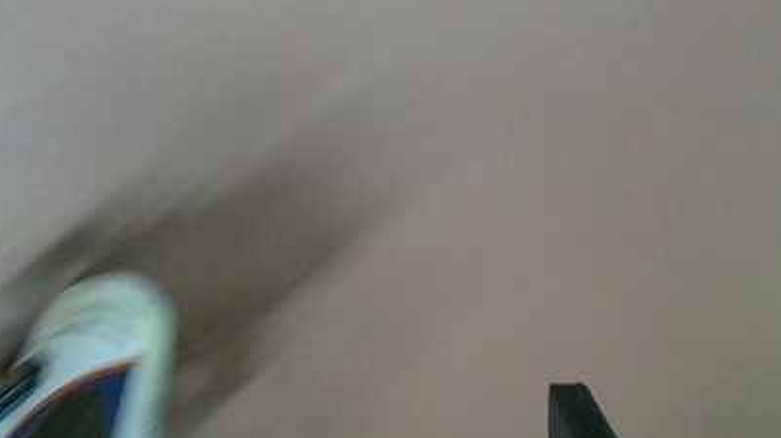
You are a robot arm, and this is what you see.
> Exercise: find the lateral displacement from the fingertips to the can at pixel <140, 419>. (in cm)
Left: 9.8cm.
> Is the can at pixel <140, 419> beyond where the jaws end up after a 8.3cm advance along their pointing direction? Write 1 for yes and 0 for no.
1
